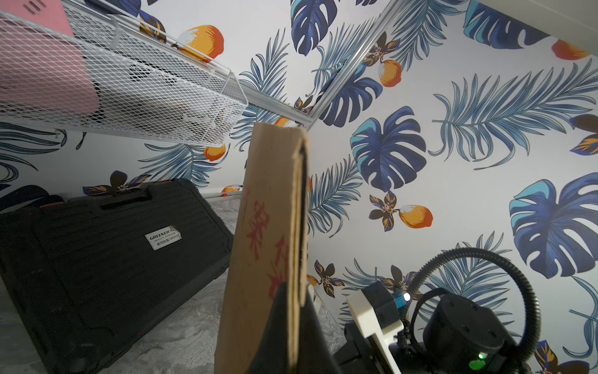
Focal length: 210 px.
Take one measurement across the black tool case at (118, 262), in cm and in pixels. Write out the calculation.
Actual size ≈ 28.2 cm
Endpoints: (105, 197), (134, 342)
Size in the image = sqrt((134 - 105)^2 + (342 - 197)^2) = 148 px
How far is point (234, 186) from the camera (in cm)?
88.1
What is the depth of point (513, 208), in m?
0.533
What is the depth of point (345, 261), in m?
0.773
